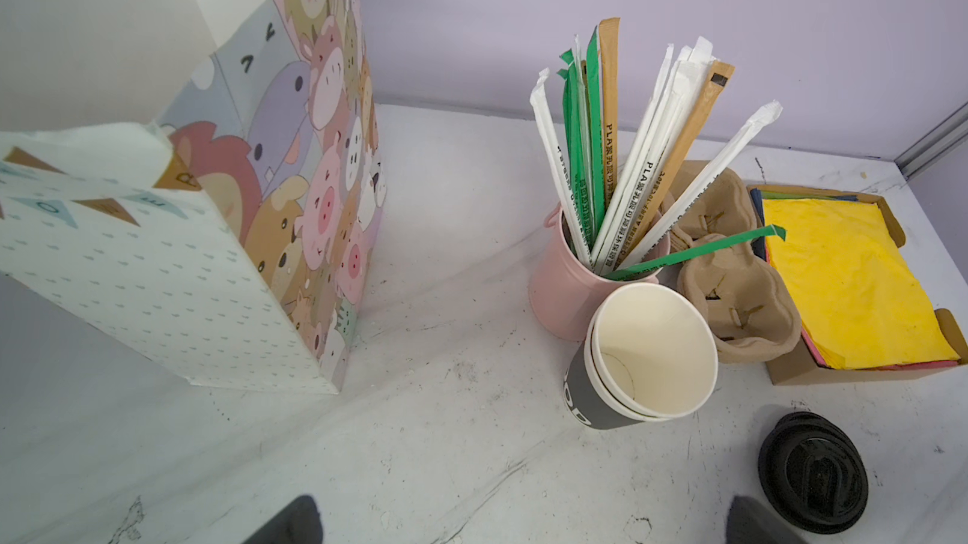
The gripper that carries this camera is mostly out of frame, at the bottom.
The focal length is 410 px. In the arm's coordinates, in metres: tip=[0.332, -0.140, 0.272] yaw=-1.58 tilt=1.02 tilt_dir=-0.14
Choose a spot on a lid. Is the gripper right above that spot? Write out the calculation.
Lid: pixel (810, 467)
Spot straight below the gripper: (461, 541)
Offset right in the image ~ 0.303 m
Offset up in the image ~ 0.052 m
Image right, in the arm's axes = (cos(yaw), sin(yaw)) = (cos(-1.58), sin(-1.58)) = (-0.009, -1.000)
Image up, in the arm's axes = (-sin(yaw), cos(yaw)) = (1.000, -0.009)
Move = offset right * image right + offset up * image up = 0.303 * (-0.009, -1.000) + 0.052 * (1.000, -0.009) = (0.049, -0.303) m
Target = tip + move = (0.332, -0.140) + (0.049, -0.303) = (0.381, -0.443) m
Length of the move = sqrt(0.049**2 + (-0.303)**2) = 0.307 m
Lined up (within 0.02 m)? 0.307 >= 0.02, so no
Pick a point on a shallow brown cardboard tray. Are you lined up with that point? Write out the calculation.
Shallow brown cardboard tray: pixel (794, 369)
Spot straight below the gripper: (461, 541)
Offset right in the image ~ 0.312 m
Offset up in the image ~ 0.136 m
Image right, in the arm's axes = (cos(yaw), sin(yaw)) = (cos(-1.58), sin(-1.58)) = (-0.009, -1.000)
Image up, in the arm's axes = (-sin(yaw), cos(yaw)) = (1.000, -0.009)
Move = offset right * image right + offset up * image up = 0.312 * (-0.009, -1.000) + 0.136 * (1.000, -0.009) = (0.133, -0.313) m
Target = tip + move = (0.332, -0.140) + (0.133, -0.313) = (0.465, -0.453) m
Length of the move = sqrt(0.133**2 + (-0.313)**2) = 0.340 m
Lined up (within 0.02 m)? 0.340 >= 0.02, so no
